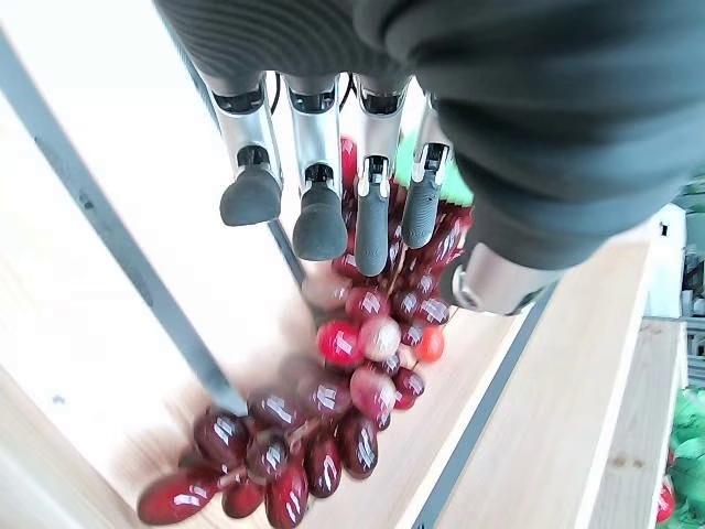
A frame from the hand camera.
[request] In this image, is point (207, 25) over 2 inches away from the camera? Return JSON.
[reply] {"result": true}
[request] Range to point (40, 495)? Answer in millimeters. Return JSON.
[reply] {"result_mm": 123}
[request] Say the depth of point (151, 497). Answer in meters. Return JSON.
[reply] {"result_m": 0.175}
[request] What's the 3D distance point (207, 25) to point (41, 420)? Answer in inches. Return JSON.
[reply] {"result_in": 7.3}
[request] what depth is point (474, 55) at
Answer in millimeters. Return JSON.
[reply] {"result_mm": 47}
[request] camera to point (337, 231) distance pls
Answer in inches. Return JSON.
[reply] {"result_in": 4.9}
